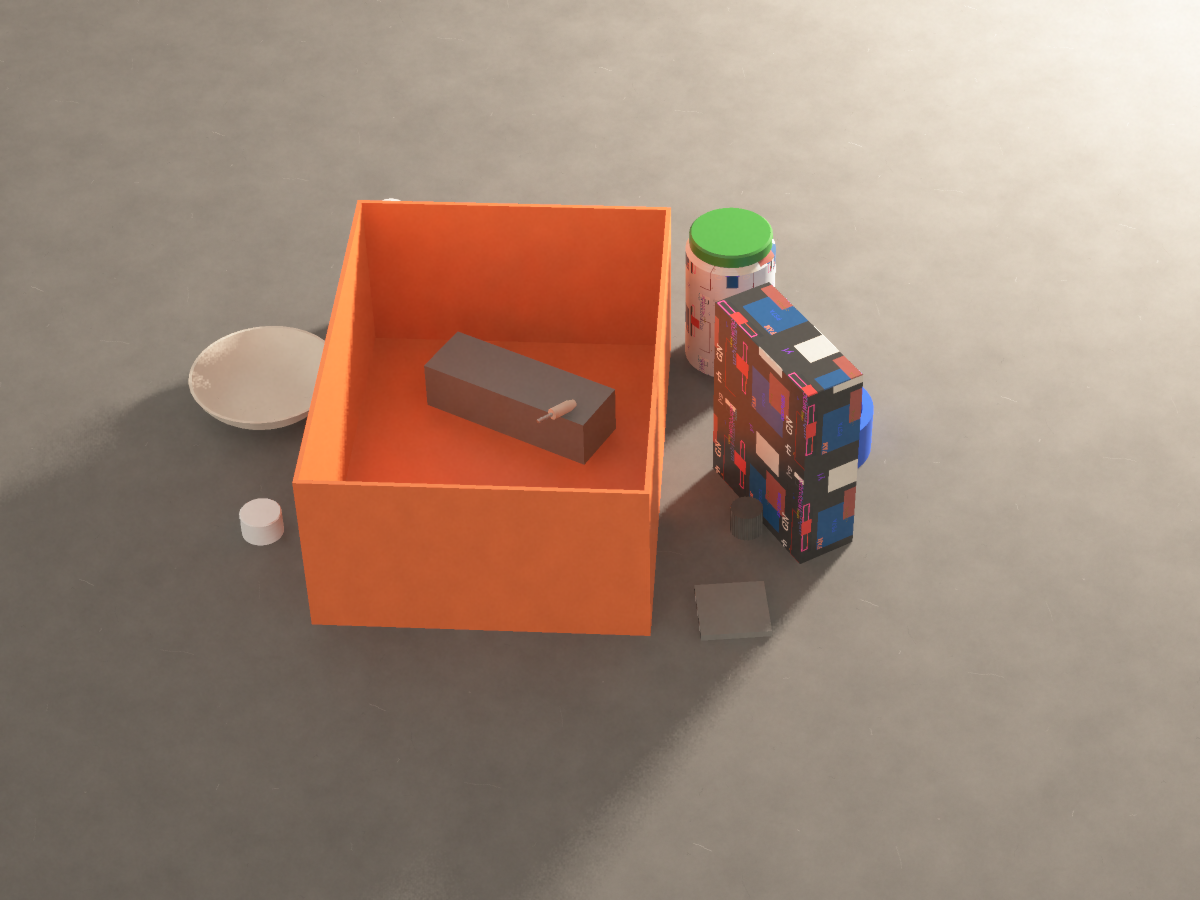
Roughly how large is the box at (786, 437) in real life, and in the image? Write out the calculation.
Physical span ≈ 22.5 cm
Edges: (785, 547), (789, 302)
Span in the image = √((789 − 785)² + (547 − 302)²) = 245 px
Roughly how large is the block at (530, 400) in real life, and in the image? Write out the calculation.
Physical span ≈ 18.9 cm
Edges: (427, 362), (612, 431)
Span in the image = √((612 − 427)² + (431 − 362)²) = 197 px
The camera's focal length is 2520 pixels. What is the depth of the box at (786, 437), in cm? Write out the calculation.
Distance from the camera = focal length × physical span / span in the image = 2520 × 22.5 / 245 = 231.4 cm
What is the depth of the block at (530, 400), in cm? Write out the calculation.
Distance from the camera = focal length × physical span / span in the image = 2520 × 18.9 / 197 = 241.8 cm
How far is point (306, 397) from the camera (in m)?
2.45
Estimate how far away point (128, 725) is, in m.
2.14
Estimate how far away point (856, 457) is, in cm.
222.2
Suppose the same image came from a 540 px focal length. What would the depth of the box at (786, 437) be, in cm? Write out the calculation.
Distance from the camera = focal length × physical span / span in the image = 540 × 22.5 / 245 = 49.6 cm
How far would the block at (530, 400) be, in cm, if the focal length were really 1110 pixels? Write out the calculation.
Distance from the camera = focal length × physical span / span in the image = 1110 × 18.9 / 197 = 106.5 cm
